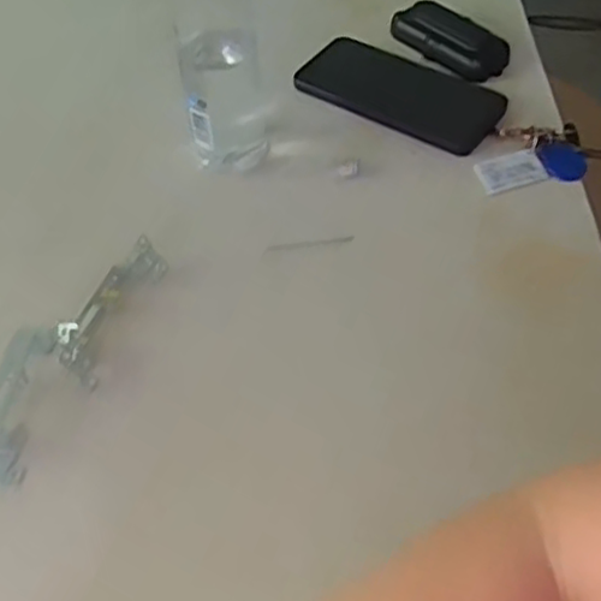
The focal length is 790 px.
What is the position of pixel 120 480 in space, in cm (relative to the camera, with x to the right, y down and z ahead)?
(-10.1, 10.1, 45.2)

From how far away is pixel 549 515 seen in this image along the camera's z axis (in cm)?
34.0

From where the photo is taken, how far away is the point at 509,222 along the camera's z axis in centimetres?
54.6

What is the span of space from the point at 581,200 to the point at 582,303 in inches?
4.21

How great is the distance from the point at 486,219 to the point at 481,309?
0.233 ft

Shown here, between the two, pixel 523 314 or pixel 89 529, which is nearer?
pixel 89 529

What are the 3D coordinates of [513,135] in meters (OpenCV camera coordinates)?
(0.166, -0.128, 0.605)

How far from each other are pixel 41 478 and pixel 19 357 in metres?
0.073

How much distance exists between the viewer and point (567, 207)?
1.845ft

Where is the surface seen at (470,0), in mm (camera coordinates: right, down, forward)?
(150, -264, 682)

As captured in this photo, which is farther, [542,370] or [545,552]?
[542,370]

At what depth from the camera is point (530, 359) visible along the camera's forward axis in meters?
0.500

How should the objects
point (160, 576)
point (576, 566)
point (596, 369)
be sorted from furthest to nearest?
point (596, 369), point (160, 576), point (576, 566)

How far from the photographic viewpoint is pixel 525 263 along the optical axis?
1.727 ft

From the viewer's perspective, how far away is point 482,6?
678mm

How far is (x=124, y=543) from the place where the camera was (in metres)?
0.438

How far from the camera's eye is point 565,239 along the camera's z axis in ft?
1.756

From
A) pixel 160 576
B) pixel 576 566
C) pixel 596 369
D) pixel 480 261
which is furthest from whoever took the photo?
pixel 480 261

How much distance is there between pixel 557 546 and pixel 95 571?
244 millimetres

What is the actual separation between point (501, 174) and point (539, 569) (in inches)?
13.06

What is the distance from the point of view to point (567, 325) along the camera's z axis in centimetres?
49.9

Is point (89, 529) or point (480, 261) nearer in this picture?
point (89, 529)

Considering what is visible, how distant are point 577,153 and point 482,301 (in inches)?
6.40
